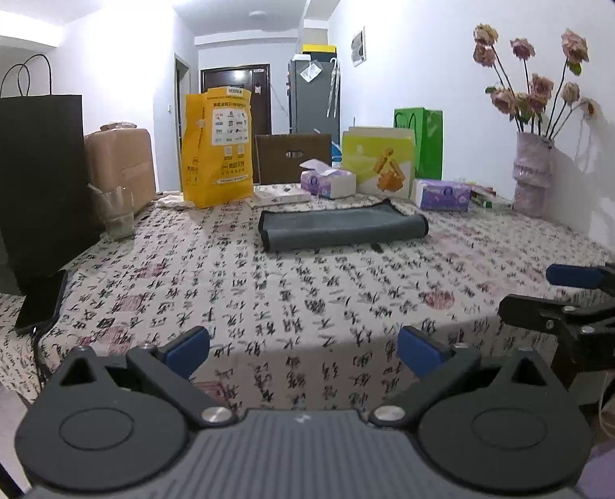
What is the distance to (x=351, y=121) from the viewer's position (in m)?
2.797

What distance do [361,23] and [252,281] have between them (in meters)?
2.710

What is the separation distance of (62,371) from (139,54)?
133.59 inches

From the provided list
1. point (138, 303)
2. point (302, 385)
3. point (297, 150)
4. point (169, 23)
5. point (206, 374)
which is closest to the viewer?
point (206, 374)

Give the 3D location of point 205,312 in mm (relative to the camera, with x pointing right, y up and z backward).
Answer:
(-112, -69, -310)

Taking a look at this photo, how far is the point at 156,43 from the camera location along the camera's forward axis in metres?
2.300

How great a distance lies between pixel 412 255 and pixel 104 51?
134.91 inches

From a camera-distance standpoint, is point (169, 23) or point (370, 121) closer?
point (370, 121)

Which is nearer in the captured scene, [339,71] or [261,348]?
[261,348]

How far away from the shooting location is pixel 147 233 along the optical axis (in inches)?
21.86

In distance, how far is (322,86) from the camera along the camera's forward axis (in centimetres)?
306.0

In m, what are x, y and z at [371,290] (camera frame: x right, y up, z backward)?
(0.077, -0.049, -0.350)

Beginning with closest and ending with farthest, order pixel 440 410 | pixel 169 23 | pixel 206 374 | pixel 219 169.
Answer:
pixel 440 410, pixel 206 374, pixel 219 169, pixel 169 23

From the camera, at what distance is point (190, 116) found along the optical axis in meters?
0.670

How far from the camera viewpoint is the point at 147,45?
7.142 ft

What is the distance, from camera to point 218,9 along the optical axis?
111.13 inches

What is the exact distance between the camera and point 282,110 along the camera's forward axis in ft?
15.102

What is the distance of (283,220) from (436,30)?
139.3cm

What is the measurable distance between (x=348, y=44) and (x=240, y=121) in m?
2.615

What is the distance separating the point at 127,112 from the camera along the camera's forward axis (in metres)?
2.394

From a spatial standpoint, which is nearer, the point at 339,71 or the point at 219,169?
the point at 219,169

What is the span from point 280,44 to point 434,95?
4030mm

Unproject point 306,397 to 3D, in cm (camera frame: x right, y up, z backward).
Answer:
(0.0, -15.3, -27.9)
